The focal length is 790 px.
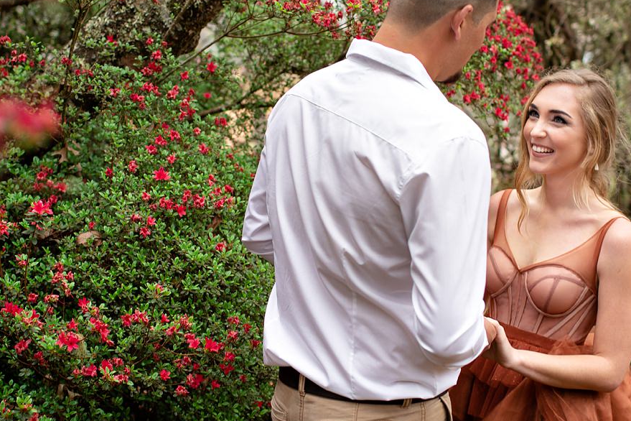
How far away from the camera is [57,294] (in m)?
2.58

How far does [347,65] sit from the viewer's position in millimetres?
1907

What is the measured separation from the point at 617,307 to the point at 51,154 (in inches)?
88.2

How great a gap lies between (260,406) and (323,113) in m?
1.44

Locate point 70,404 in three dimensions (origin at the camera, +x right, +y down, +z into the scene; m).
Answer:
(-0.77, 0.61, 2.47)

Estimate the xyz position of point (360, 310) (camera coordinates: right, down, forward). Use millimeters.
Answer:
(105, 232, 1822)

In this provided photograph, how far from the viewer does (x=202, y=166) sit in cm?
304

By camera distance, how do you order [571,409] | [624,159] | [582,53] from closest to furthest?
[571,409] < [624,159] < [582,53]

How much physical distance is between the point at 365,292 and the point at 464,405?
98 centimetres

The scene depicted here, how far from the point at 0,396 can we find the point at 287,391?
101 cm

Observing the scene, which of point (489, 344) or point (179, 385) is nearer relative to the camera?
point (489, 344)

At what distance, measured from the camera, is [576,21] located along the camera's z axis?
22.5 ft

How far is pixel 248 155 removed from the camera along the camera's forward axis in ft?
11.6

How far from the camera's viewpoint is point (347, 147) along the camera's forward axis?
177cm

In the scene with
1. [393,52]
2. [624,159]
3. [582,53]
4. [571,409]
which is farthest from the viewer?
[582,53]

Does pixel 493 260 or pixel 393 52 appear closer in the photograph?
pixel 393 52

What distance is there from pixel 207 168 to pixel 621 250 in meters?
1.52

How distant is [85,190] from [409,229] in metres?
1.63

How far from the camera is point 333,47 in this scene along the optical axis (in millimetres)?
3935

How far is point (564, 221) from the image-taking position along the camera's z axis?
258cm

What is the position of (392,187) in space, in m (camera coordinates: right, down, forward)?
(0.16, -0.05, 1.69)

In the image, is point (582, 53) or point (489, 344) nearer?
point (489, 344)

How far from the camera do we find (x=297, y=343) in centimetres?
194
